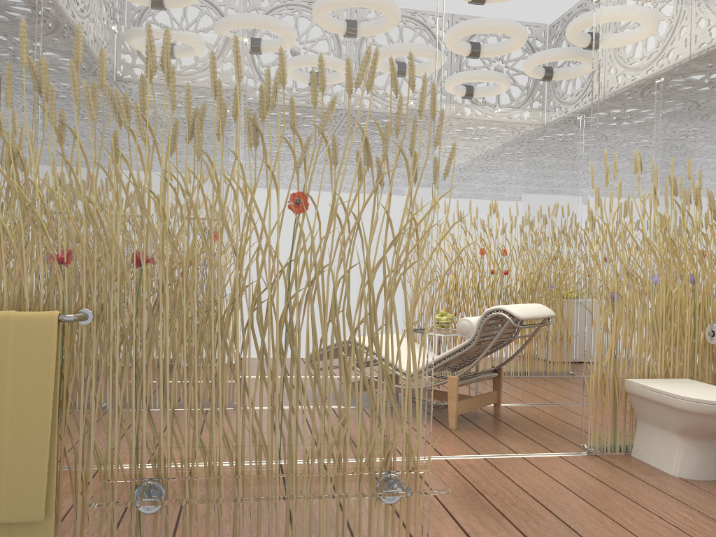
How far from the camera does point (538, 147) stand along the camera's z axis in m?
6.08

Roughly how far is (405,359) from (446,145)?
4.25 meters

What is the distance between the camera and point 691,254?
357 centimetres

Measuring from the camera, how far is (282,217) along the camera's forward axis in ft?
6.27

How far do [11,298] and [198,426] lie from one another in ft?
2.14

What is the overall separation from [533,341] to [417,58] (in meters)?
4.59

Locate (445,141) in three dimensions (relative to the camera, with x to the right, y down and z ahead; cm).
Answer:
(84, -121, 591)

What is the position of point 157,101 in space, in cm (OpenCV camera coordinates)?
(-60, -50, 185)

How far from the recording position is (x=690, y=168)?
3.57m

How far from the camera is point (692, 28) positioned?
11.7 ft

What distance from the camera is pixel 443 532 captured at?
2.39 m

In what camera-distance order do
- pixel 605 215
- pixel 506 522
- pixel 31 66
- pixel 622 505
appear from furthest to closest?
pixel 605 215
pixel 622 505
pixel 506 522
pixel 31 66

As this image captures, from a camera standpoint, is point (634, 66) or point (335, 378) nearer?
point (335, 378)

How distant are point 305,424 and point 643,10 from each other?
3.07 meters

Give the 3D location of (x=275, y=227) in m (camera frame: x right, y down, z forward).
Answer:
(-0.25, -0.13, 1.91)

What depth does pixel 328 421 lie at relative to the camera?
194 centimetres

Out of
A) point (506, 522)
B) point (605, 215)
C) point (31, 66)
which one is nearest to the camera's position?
point (31, 66)

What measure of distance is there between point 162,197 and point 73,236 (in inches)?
10.9

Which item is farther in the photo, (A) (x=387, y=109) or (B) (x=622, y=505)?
(B) (x=622, y=505)

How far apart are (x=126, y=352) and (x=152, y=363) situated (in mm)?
80

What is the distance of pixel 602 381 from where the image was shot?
3.48 metres

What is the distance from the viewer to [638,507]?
271 centimetres

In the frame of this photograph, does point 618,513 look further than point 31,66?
Yes
